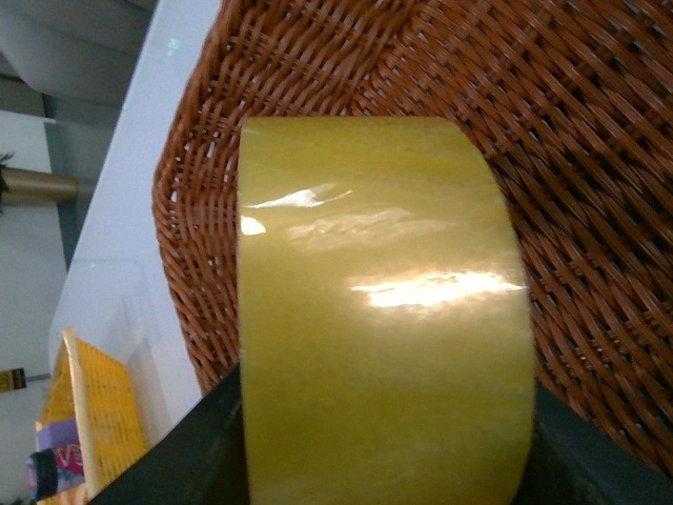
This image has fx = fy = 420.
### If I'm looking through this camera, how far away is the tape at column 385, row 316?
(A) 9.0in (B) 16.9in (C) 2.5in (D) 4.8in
(C) 2.5in

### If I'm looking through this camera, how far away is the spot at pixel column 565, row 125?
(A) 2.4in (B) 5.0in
(B) 5.0in

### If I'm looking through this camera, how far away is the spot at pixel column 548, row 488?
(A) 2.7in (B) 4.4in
(A) 2.7in

